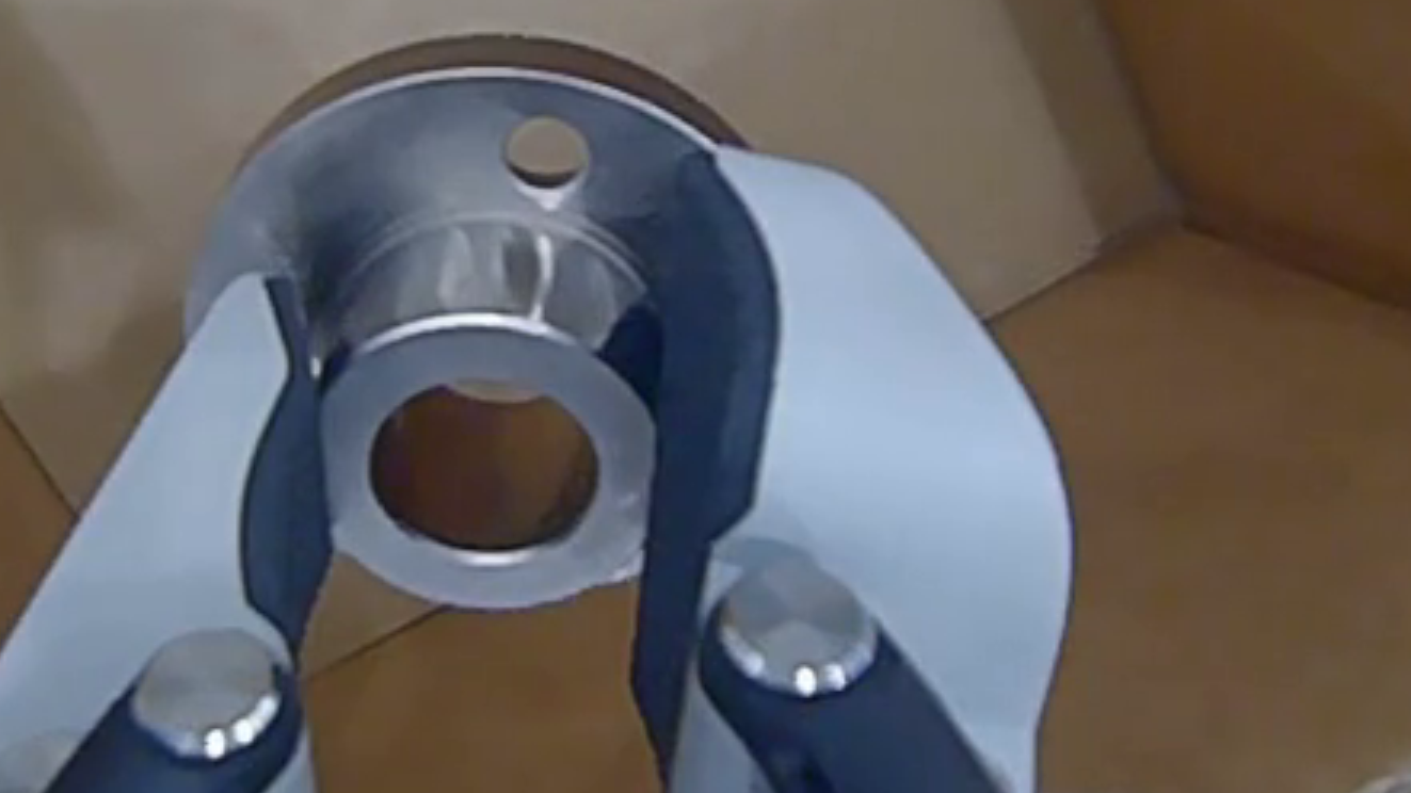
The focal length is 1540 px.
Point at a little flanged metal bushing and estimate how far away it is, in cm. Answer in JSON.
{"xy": [455, 471], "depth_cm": 12.8}
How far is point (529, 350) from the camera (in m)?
0.12
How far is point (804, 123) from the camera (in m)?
0.29
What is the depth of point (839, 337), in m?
0.10
